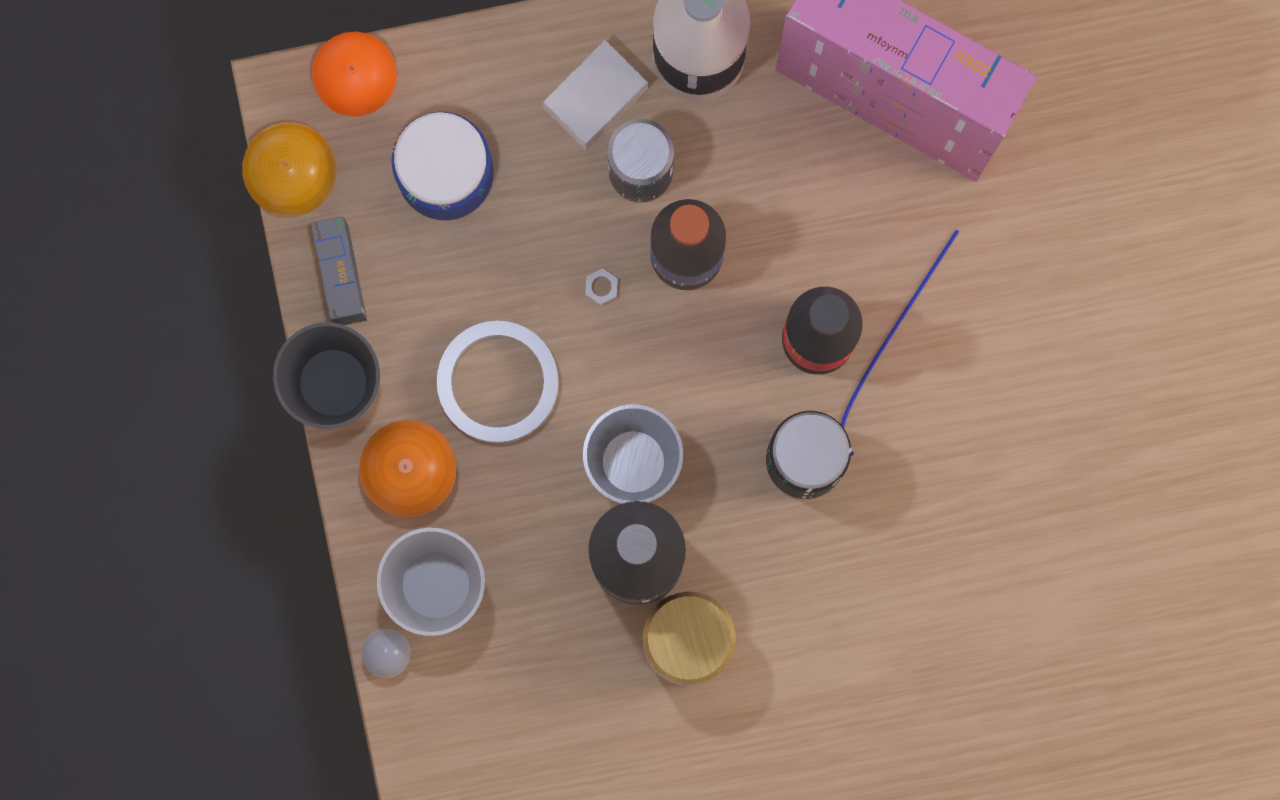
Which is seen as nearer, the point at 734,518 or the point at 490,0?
the point at 734,518

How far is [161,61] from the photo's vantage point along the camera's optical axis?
4.52m

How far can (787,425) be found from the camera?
366.0 cm

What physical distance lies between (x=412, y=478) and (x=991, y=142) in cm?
54.6

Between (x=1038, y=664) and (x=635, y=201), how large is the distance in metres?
0.50

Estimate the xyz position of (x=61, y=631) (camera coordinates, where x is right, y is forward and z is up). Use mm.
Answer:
(-560, 4478, -224)

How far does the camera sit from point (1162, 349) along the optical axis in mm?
3802

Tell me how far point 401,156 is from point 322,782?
95.3 cm

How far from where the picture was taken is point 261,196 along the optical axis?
375.6 cm

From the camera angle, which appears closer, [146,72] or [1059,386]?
[1059,386]

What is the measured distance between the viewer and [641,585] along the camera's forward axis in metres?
3.58

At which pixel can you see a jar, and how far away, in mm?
(442, 165), 3708 mm

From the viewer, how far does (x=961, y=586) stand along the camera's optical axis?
378.9 centimetres

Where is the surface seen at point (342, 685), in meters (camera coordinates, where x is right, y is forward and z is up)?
(-0.288, 4.474, -0.276)

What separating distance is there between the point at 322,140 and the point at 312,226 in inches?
2.96

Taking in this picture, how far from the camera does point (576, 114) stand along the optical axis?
148.55 inches

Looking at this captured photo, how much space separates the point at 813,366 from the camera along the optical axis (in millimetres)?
3722

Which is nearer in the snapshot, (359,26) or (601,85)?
(601,85)
